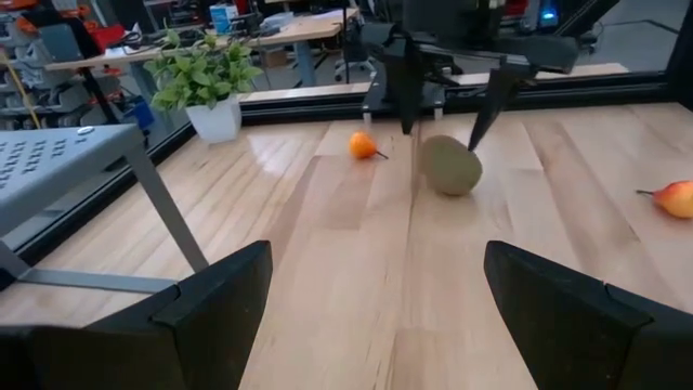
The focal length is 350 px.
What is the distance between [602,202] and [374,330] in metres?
0.250

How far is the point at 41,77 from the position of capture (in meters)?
2.269

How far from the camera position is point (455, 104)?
1.725 feet

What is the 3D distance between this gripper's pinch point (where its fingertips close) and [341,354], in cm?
15.6

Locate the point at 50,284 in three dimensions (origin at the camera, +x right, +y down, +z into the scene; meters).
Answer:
(-0.296, 0.085, 0.343)

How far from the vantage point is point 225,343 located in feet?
0.250

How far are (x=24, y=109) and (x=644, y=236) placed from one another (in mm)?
3479

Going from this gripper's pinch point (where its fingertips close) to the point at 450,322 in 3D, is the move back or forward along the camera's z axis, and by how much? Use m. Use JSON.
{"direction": "forward", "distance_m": 0.137}

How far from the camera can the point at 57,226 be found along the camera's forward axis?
15.71 inches

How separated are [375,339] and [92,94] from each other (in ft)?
10.361

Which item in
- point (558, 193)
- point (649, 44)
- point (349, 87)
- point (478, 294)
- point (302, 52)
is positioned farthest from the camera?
point (649, 44)

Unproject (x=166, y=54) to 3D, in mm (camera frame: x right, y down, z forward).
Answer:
(-259, -204, 493)

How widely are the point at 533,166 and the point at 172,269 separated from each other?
0.393 metres

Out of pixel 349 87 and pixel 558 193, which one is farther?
pixel 349 87

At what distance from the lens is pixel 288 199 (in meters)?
0.406

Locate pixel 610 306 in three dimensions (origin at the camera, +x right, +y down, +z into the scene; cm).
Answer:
(4.9, 2.0, 6.5)

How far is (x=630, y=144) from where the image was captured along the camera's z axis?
0.398m

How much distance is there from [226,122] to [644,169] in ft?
1.771

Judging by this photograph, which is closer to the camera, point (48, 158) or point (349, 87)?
point (48, 158)

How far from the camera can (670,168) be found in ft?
1.154

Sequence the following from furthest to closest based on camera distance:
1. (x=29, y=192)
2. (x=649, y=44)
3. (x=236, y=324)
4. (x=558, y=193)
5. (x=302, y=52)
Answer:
(x=649, y=44) → (x=302, y=52) → (x=558, y=193) → (x=29, y=192) → (x=236, y=324)

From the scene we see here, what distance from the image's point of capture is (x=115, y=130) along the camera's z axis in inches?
8.20

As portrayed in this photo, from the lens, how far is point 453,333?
0.239m

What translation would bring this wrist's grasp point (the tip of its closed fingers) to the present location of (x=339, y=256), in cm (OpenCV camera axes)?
(-1.9, 3.3, 20.8)

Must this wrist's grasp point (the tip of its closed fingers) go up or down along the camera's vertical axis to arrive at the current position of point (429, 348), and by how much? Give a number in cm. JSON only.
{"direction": "down", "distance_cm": 8.1}

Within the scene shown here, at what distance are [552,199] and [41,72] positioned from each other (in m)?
3.036
